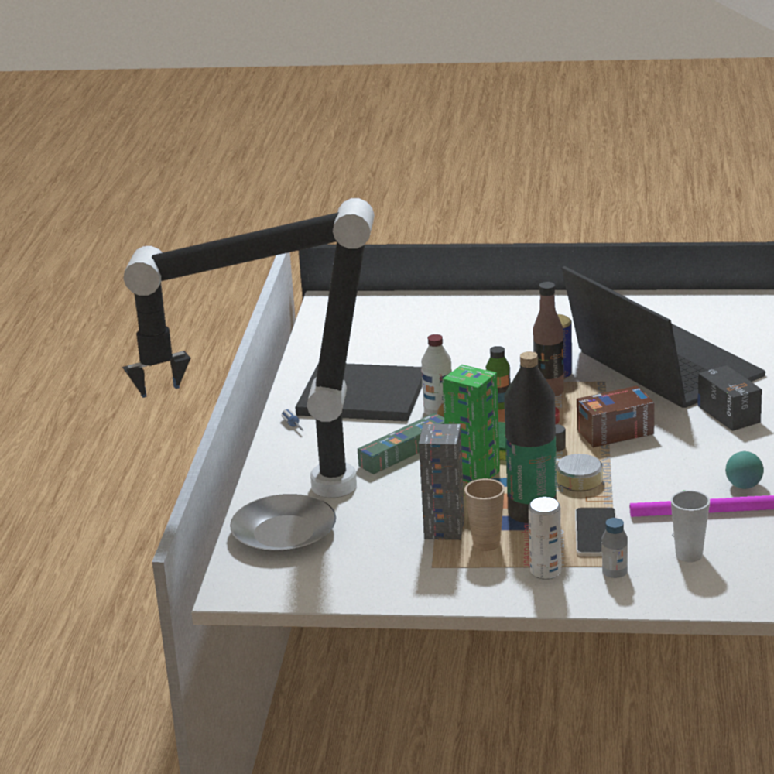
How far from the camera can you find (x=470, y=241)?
243.83 inches

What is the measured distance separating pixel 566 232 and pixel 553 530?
3179mm

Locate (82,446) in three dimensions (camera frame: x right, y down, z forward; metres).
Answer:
(-0.822, 0.160, 5.113)

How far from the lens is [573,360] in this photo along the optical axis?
3.904 meters

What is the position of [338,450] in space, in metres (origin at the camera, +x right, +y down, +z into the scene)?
(-0.088, 0.115, 3.442)

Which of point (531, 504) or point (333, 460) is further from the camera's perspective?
point (333, 460)

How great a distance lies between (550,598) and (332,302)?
64.0 cm

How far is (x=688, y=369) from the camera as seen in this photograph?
3.810 metres

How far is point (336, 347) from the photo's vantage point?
131.41 inches

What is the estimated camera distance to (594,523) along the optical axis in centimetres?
332.1

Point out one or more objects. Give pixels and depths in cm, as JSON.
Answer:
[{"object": "can", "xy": [545, 538], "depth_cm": 314.6}, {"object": "ball", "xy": [744, 470], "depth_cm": 337.4}]

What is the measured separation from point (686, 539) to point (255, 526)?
0.764m

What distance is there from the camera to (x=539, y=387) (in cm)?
324.5

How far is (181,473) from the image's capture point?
4.953 meters

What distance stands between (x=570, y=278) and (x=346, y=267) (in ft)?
2.306

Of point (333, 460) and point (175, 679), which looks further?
point (333, 460)

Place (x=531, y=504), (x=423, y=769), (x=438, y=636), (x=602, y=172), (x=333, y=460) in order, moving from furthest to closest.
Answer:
1. (x=602, y=172)
2. (x=438, y=636)
3. (x=423, y=769)
4. (x=333, y=460)
5. (x=531, y=504)

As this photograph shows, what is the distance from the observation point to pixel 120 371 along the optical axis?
18.032 ft
